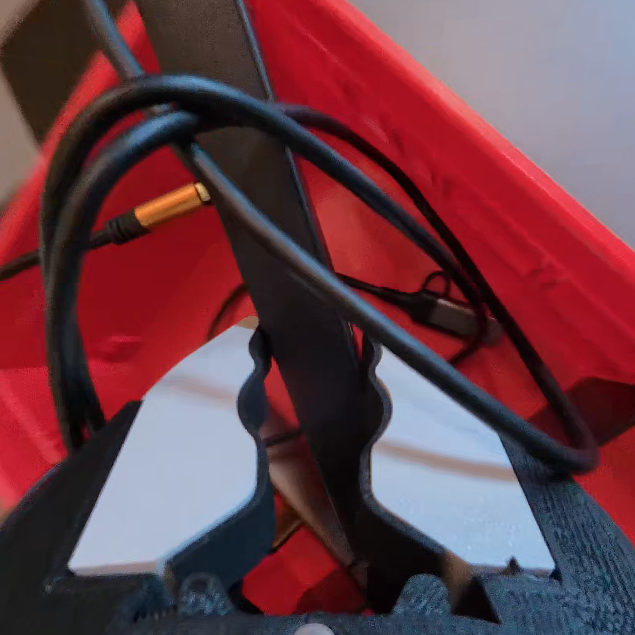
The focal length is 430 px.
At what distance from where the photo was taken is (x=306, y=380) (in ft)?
0.390

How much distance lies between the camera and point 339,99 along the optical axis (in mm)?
169

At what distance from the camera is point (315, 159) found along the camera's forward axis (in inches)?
3.63

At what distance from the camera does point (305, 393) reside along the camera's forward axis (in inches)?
4.72

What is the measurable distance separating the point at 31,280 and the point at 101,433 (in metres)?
0.132

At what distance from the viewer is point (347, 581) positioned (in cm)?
20.3

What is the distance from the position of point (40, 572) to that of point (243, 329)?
0.071 metres

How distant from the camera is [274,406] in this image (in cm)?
22.5

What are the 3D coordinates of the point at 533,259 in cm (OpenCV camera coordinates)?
(6.7, -1.7, 13.7)

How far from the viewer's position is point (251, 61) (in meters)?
0.097

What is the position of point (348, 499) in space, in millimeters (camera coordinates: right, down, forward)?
(9, 56, 127)

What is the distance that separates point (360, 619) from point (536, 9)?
0.803 feet

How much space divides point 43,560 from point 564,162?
0.744ft

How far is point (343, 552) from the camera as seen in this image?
169 mm

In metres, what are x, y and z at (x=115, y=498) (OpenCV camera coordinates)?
(-0.034, 0.031, 0.069)

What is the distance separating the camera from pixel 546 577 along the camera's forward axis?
5.9 centimetres
